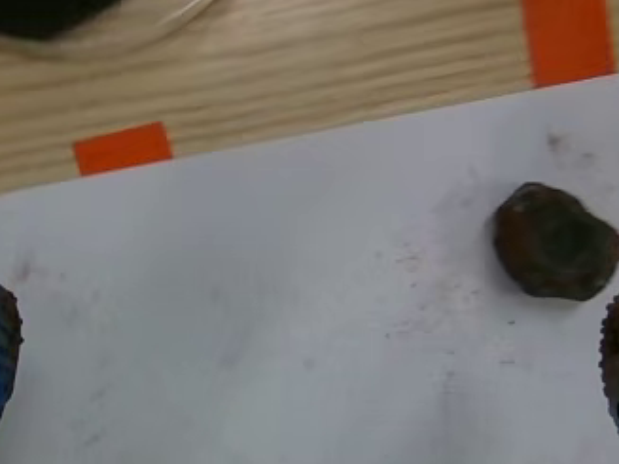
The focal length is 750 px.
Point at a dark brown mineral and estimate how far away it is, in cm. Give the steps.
Location: (555, 247)
Opposite edges: (502, 207), (603, 287)
Apparent size = √((603 - 502)² + (287 - 207)²) = 129 px
True size ≈ 2.6 cm
Depth = focal length × true size / apparent size = 750 × 2.6 / 129 = 15.1 cm
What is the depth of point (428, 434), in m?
0.168
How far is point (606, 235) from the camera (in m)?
0.150
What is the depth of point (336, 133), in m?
0.160
